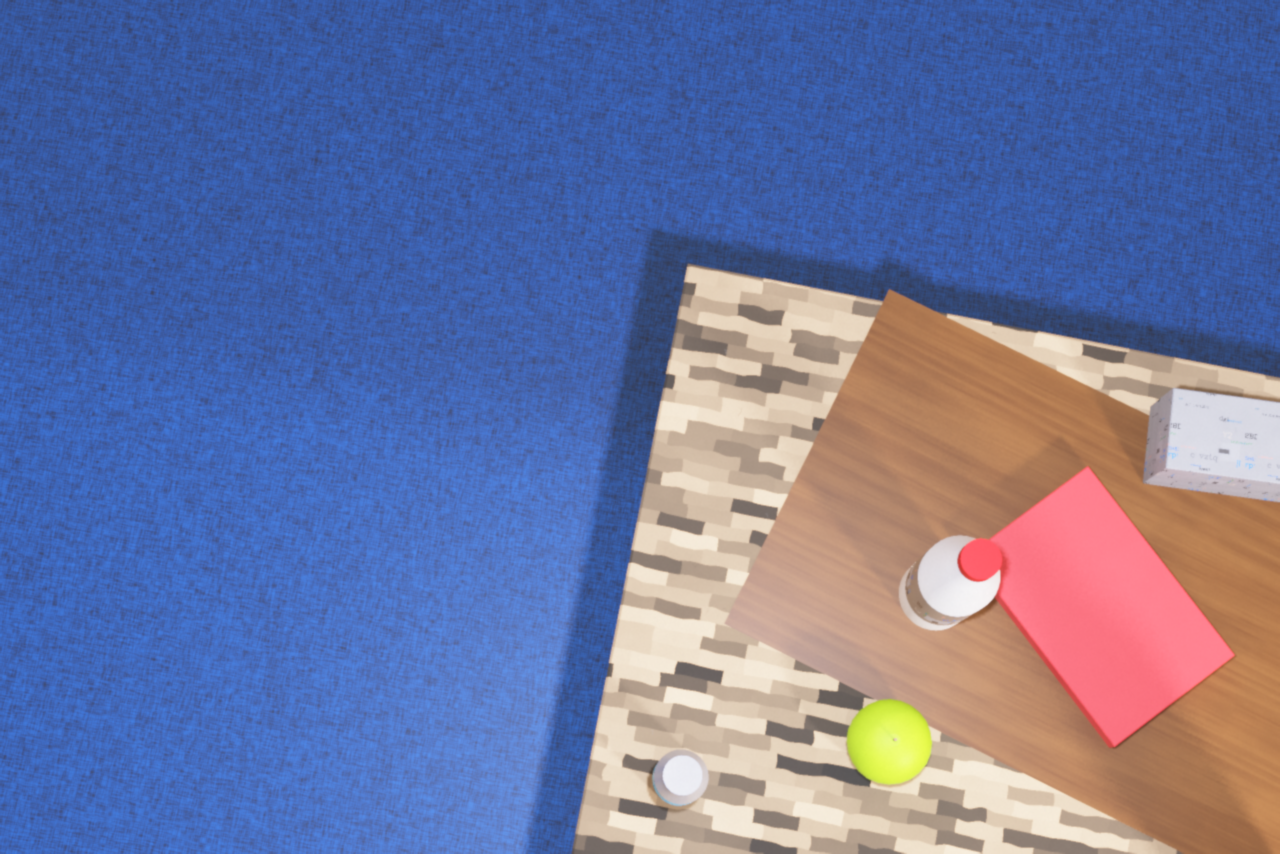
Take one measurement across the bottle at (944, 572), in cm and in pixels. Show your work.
Real span ≈ 5.8 cm
Opposite edges: (926, 552), (977, 610)
Apparent span = √((977 - 926)² + (610 - 552)²) = 77 px
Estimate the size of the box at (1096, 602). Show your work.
Real span ≈ 19.3 cm
Opposite edges: (1027, 511), (1172, 702)
Apparent span = √((1172 - 1027)² + (702 - 511)²) = 240 px
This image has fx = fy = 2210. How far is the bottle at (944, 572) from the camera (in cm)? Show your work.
Depth = focal length · real span / apparent span = 2210 · 5.8 / 77 = 166.5 cm
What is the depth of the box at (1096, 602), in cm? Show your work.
Depth = focal length · real span / apparent span = 2210 · 19.3 / 240 = 177.7 cm
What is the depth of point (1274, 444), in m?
1.777
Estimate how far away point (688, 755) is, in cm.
171.9
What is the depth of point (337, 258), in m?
2.541
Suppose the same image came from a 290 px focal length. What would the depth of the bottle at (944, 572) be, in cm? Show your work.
Depth = focal length · real span / apparent span = 290 · 5.8 / 77 = 21.8 cm
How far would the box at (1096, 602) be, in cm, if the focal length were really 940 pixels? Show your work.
Depth = focal length · real span / apparent span = 940 · 19.3 / 240 = 75.6 cm
